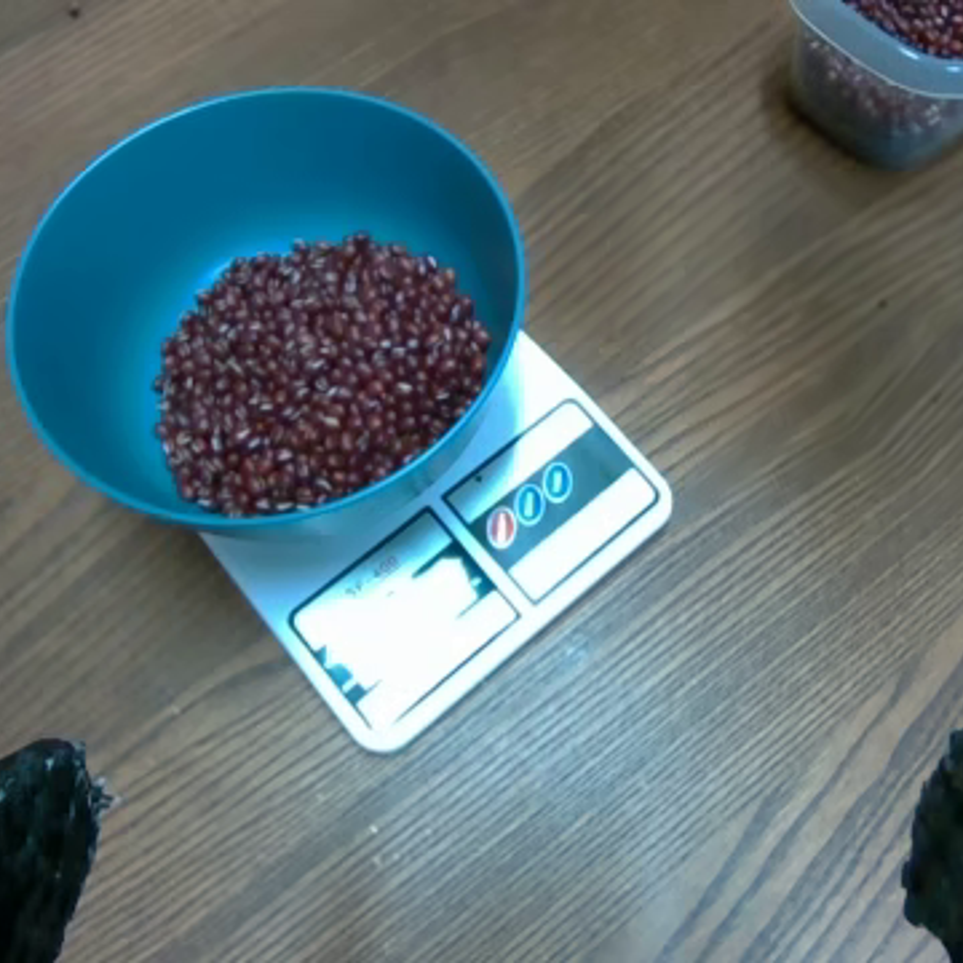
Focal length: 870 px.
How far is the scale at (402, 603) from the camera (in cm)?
33.4
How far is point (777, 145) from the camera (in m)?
0.432
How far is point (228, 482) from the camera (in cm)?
30.7
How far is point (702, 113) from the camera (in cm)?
44.1
